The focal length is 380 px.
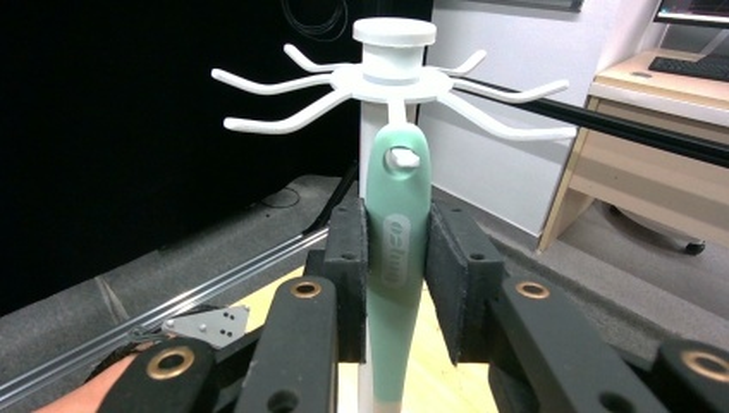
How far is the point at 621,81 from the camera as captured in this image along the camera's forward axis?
1.14 meters

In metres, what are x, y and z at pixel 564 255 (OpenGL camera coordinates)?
(0.843, -0.208, -1.562)

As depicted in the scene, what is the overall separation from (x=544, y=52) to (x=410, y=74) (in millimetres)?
1385

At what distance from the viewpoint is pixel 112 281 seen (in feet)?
4.54

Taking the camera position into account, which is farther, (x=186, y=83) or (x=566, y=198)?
(x=566, y=198)

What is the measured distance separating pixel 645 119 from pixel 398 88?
1.33m

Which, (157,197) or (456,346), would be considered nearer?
(456,346)

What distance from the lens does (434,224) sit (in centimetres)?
9.7

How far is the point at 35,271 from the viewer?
1111 mm

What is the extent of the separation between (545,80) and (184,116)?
48.48 inches

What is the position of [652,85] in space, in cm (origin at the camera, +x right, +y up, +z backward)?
(84.7, 35.4, -108.7)

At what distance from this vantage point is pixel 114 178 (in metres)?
1.15

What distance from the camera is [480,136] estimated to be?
1551 millimetres

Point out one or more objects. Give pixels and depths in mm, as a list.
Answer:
- handle (394,233): 101 mm

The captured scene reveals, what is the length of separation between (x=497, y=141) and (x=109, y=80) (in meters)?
1.33

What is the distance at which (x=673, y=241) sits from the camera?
164.9 centimetres

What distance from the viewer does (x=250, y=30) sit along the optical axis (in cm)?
123.6

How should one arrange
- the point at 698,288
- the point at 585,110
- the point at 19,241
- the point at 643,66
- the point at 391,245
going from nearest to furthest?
the point at 391,245
the point at 585,110
the point at 19,241
the point at 643,66
the point at 698,288
